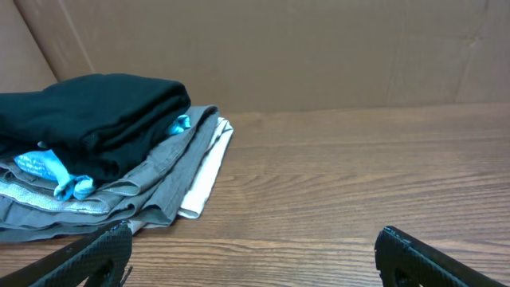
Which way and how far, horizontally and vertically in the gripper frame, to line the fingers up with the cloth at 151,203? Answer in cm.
left: 11.8 centimetres; down: 11.7 centimetres
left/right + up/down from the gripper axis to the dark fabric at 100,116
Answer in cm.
left: 19.3 centimetres; down: 3.7 centimetres
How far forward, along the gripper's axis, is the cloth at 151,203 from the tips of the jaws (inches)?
6.4 inches
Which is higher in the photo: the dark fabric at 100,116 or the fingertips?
the dark fabric at 100,116
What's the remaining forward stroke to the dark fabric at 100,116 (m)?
0.229 metres
